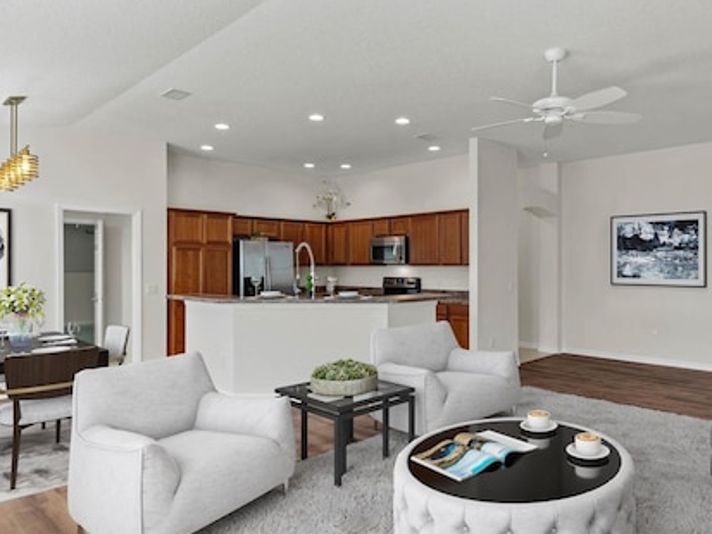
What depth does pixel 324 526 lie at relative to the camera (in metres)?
2.80

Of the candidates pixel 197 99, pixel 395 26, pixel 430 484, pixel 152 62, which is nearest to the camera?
pixel 430 484

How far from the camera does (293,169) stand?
8793 mm

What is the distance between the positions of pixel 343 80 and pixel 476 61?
1.08m

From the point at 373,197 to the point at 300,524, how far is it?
6.72 metres

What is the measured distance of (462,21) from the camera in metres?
3.33

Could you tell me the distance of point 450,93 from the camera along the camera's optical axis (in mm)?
4784

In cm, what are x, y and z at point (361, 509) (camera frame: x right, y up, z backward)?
(3, -129, -299)

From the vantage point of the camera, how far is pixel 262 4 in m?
3.17

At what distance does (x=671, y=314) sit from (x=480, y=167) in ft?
10.5

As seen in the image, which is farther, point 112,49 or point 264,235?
point 264,235

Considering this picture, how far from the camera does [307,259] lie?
30.1 ft

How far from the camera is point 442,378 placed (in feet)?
14.1

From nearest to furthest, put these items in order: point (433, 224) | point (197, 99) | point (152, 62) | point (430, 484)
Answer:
point (430, 484)
point (152, 62)
point (197, 99)
point (433, 224)

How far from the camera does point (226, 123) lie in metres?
5.91

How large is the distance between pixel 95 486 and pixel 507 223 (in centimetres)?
558

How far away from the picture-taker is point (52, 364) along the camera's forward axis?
3563 millimetres

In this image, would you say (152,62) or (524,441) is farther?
(152,62)

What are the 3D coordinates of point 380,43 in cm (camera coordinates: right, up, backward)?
(17, 150, -371)

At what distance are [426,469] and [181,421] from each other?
1.43 metres

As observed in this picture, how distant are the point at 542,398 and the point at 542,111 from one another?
2870 mm

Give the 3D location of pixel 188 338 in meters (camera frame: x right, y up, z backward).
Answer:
(-1.84, -0.79, -6.27)

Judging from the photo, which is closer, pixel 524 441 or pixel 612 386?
pixel 524 441
